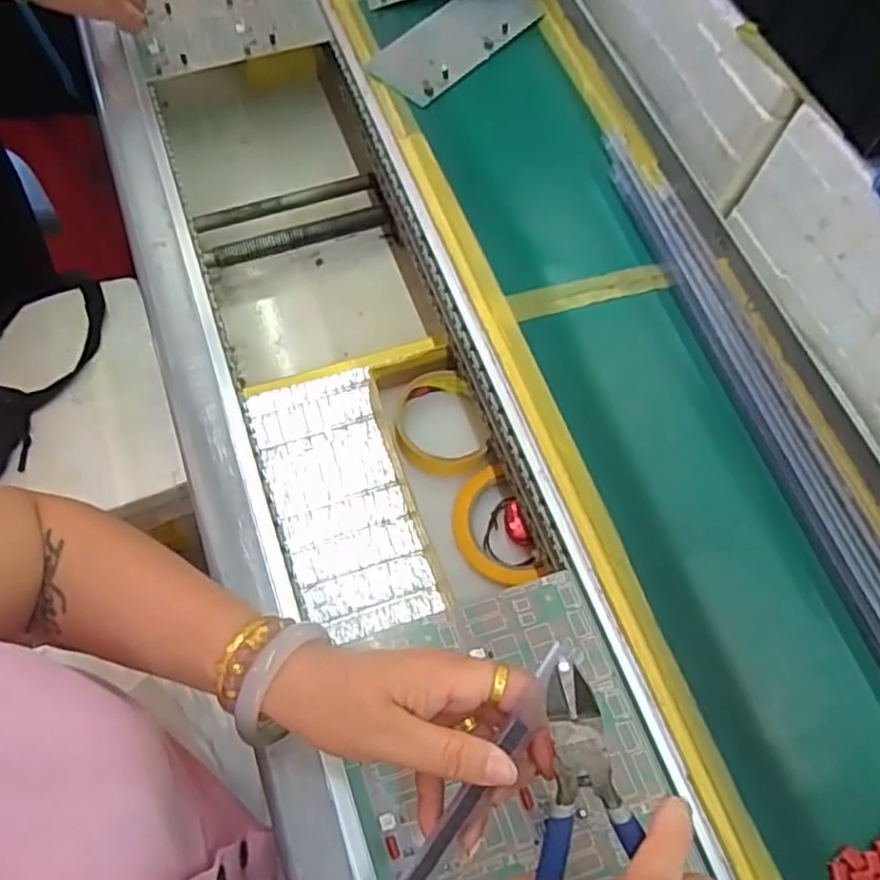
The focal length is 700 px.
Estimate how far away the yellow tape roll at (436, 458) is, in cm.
57.5
